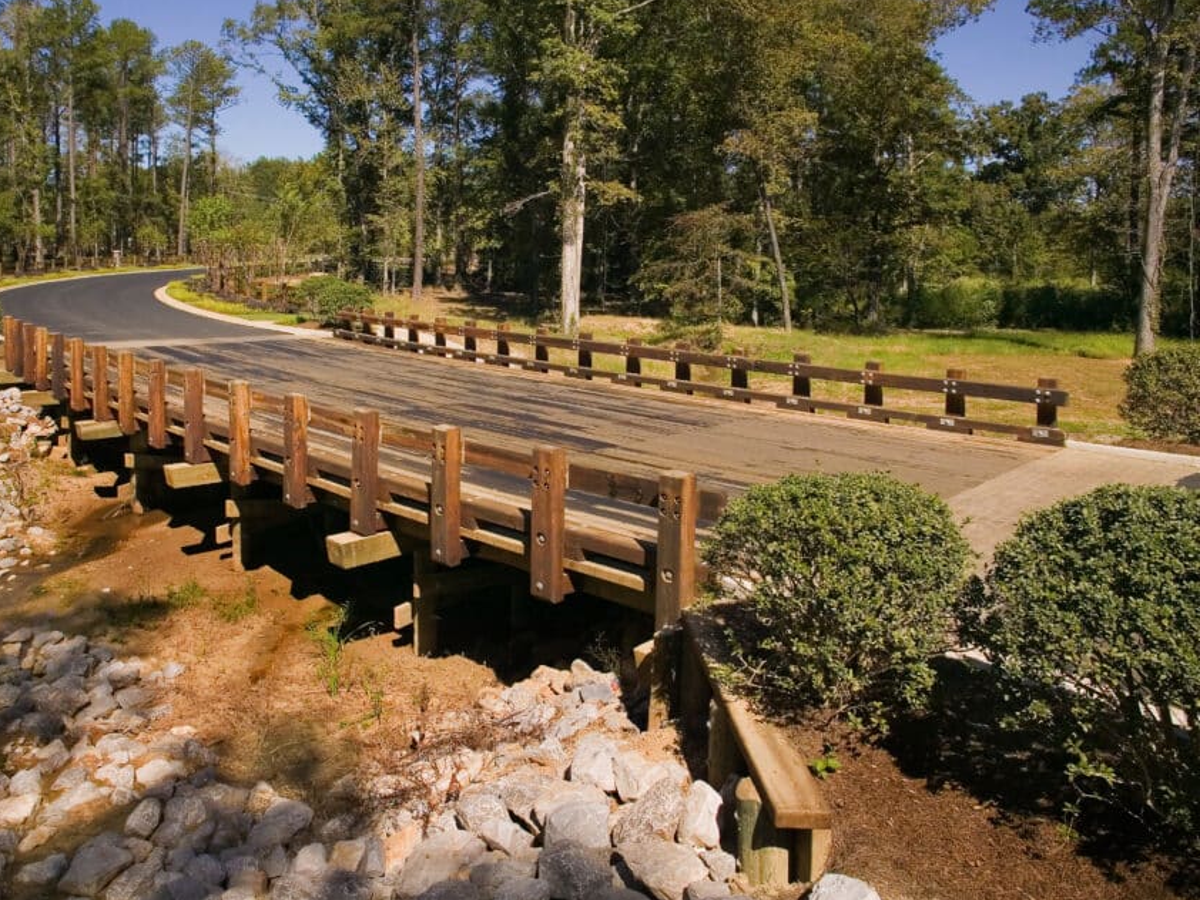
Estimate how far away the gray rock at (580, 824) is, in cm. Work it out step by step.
Endpoints: (544, 824), (610, 824)
True size ≈ 35.4 cm
Size in pixels = 610 − 544 = 66 px
Focal length ≈ 980 px
Depth = focal length × true size ÷ size in pixels = 980 × 35.4 ÷ 66 = 525.6 cm
